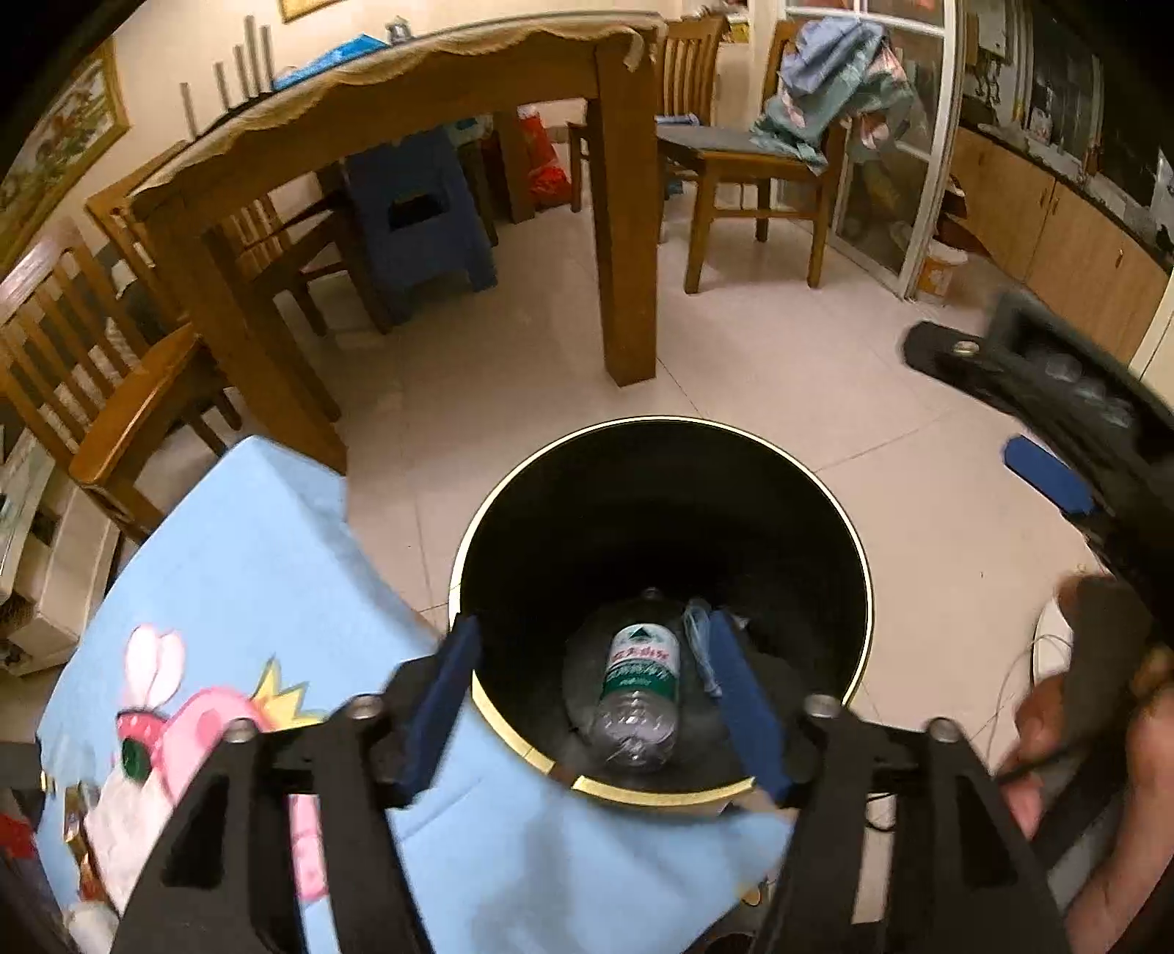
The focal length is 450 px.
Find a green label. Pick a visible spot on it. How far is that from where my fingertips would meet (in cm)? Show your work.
Where the fingertips would meet: pixel (588, 623), depth ≈ 13.1 cm
Green label: pixel (646, 654), depth ≈ 32.7 cm
Forward = object depth − fingertip depth = 32.7 − 13.1 = 19.6 cm
Right of the fingertips ≈ 4.3 cm
Down from the fingertips ≈ 7.7 cm
Straight-line distance = √(forward² + right² + down²) = √(19.6² + 4.3² + 7.7²) = 21.5 cm
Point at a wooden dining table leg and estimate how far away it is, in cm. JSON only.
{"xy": [621, 127], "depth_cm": 48.5}
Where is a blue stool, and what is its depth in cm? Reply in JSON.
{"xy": [409, 190], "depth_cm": 93.5}
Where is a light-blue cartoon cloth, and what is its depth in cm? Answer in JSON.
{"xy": [254, 571], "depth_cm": 21.5}
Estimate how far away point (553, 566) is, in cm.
33.2
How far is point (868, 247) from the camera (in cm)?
119.1
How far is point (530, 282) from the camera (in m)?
1.262
